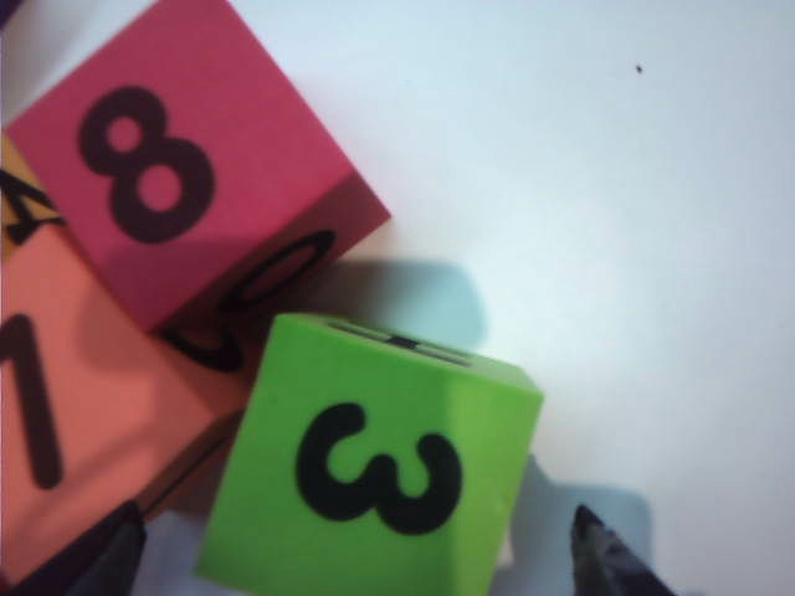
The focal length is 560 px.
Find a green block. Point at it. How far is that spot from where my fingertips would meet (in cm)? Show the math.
Where the fingertips would meet: at (352, 525), depth ≈ 9.5 cm
Green block: at (377, 465), depth ≈ 9.9 cm
Ahead = object depth - fingertip depth = 9.9 - 9.5 = 0.4 cm
Right of the fingertips ≈ 0.4 cm
Down from the fingertips ≈ -0.9 cm
Straight-line distance = √(ahead² + right² + down²) = √(0.4² + 0.4² + (-0.9)²) = 1.1 cm
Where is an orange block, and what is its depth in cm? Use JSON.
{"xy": [112, 416], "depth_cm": 10.4}
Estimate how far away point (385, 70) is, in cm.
15.2
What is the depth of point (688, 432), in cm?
14.1
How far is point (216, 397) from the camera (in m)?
0.11
